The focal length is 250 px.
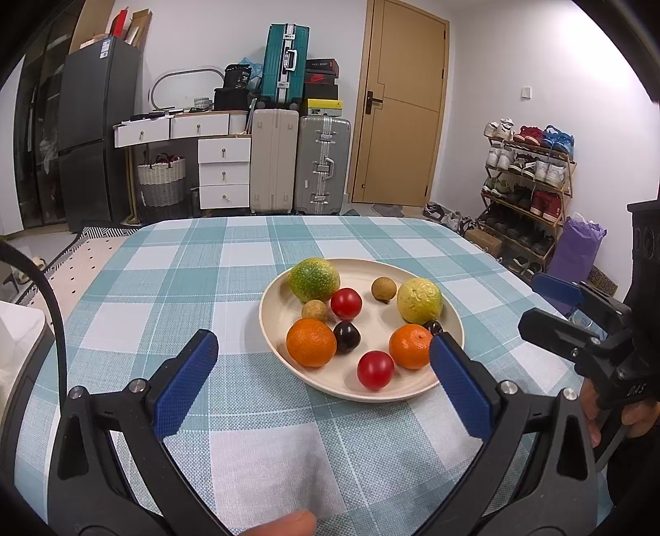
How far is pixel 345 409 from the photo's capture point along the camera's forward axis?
0.202 metres

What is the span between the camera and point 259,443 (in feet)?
0.531

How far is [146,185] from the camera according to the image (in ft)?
5.404

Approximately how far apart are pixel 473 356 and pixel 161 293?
16.99 inches

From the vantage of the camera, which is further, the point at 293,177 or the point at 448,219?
the point at 448,219

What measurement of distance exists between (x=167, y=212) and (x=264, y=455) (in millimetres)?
2141

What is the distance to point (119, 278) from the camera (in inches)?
12.64

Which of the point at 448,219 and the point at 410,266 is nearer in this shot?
the point at 410,266

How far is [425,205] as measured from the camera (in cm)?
289.9

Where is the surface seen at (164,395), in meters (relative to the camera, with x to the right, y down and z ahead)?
(-0.051, 0.044, 0.061)

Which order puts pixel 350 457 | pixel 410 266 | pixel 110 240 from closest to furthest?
pixel 350 457, pixel 410 266, pixel 110 240

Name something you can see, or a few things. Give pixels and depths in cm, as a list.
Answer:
- red tomato (346, 304): 29.4 cm
- checked tablecloth (231, 288): 34.7 cm
- dark plum (346, 336): 25.2 cm

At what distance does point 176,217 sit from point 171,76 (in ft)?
4.358

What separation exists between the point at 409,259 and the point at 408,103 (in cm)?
260.1

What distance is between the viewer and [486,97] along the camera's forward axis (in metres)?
1.854

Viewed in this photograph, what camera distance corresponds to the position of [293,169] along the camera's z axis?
189.0 cm

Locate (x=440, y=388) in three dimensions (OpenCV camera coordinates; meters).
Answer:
(0.123, 0.136, 0.220)

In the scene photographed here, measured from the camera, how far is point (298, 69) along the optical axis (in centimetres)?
161.9
